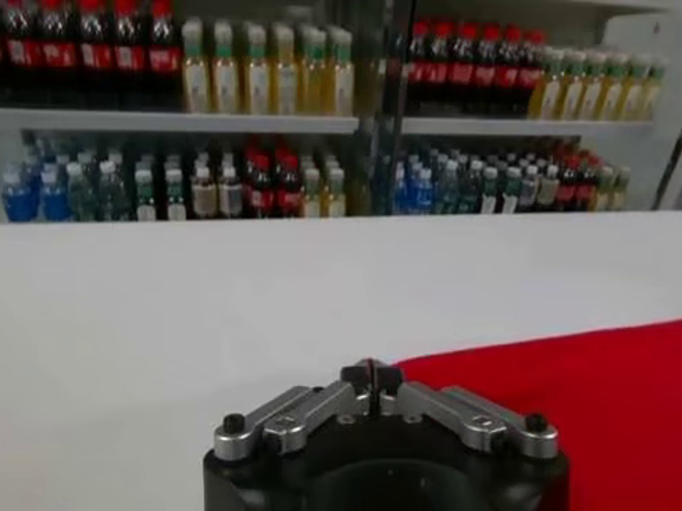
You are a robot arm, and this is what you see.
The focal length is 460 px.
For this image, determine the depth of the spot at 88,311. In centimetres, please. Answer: 31.0 cm
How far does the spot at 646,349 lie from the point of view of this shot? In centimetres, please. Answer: 31.5 cm
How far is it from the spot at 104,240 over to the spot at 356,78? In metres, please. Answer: 0.947 m
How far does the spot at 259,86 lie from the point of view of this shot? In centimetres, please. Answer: 112.1 cm
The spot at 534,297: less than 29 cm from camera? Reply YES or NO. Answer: NO
